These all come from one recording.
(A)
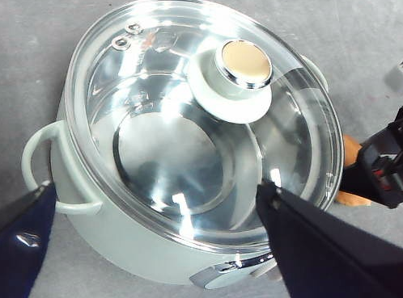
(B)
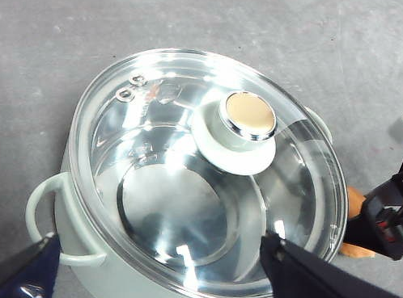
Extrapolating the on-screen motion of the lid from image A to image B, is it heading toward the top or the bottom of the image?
the bottom

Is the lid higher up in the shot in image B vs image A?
no

